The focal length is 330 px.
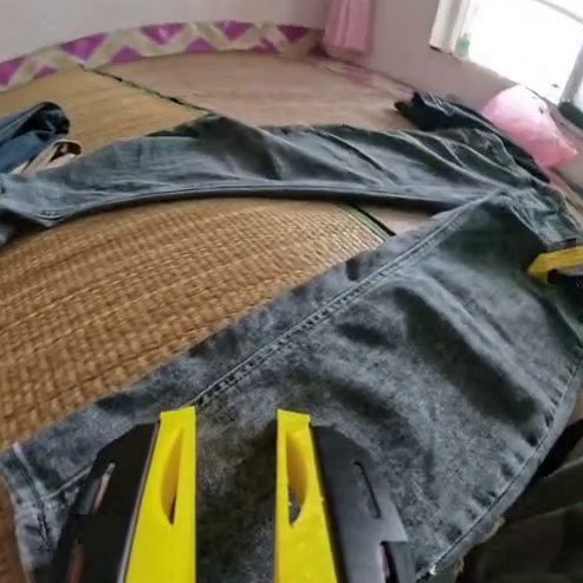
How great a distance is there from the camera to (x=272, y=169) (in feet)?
1.371

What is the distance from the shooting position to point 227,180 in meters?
0.382

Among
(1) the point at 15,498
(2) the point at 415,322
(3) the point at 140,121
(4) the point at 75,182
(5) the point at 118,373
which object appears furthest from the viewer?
(3) the point at 140,121

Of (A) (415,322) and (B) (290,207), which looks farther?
(B) (290,207)

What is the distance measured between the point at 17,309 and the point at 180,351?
150mm

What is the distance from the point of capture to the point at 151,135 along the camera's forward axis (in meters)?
0.450

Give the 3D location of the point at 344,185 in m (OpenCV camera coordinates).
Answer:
(0.069, -0.138, 0.434)

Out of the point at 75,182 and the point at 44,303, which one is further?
the point at 75,182

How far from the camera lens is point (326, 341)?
0.747 ft

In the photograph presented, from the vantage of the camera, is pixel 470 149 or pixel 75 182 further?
pixel 470 149

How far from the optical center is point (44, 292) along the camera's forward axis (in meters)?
0.231

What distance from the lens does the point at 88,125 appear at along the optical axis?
21.47 inches

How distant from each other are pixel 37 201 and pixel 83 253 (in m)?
0.112

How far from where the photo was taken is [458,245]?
37.9 centimetres

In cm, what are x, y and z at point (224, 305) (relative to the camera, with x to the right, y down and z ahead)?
(-5.0, 1.0, 25.0)

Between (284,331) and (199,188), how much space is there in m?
0.215

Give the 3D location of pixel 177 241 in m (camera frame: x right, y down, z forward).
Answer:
(-0.100, -0.049, 0.298)

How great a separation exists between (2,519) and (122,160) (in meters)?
0.398

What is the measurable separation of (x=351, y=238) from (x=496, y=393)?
0.203m

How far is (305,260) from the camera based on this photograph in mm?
307

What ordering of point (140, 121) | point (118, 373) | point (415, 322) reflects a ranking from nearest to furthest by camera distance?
point (118, 373) < point (415, 322) < point (140, 121)

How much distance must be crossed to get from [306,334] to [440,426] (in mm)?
110

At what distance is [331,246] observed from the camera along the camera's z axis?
335 mm
